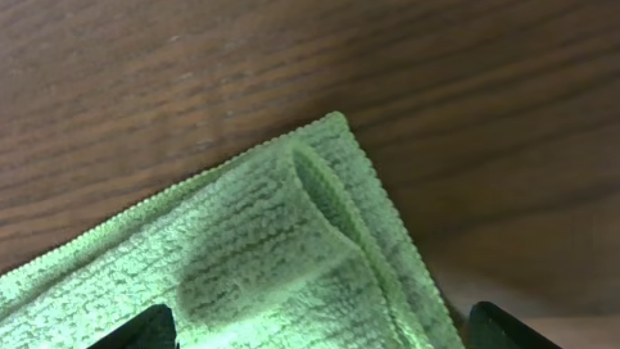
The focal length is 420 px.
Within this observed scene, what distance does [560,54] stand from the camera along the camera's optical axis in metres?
0.108

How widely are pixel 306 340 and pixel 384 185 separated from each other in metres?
0.049

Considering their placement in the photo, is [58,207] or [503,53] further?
[58,207]

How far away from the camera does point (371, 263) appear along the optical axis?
11.4 centimetres

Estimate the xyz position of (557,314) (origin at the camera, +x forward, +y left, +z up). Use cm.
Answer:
(10.9, -6.6, -3.8)

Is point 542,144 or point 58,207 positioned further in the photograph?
point 58,207

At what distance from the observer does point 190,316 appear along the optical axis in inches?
4.85

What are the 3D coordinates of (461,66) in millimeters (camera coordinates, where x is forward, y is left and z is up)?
(115, -42, 30)

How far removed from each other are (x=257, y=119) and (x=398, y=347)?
78 mm

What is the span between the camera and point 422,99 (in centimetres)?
11.8

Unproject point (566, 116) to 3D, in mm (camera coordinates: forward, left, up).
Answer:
(108, -67, 15)

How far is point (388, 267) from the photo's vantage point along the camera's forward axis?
4.50 inches

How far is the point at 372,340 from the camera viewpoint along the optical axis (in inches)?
4.33

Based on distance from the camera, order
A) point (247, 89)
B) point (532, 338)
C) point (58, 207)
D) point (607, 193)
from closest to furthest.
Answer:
point (532, 338), point (607, 193), point (247, 89), point (58, 207)

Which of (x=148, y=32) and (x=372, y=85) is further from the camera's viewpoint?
(x=148, y=32)

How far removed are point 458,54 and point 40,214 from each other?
155 millimetres

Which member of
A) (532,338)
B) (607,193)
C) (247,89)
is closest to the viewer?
(532,338)

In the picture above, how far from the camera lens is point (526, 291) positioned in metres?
0.111

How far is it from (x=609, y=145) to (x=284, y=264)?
9.1 centimetres

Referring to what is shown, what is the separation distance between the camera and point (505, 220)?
11.2 centimetres

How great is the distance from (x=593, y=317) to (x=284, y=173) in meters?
0.091

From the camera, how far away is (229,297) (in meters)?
0.120
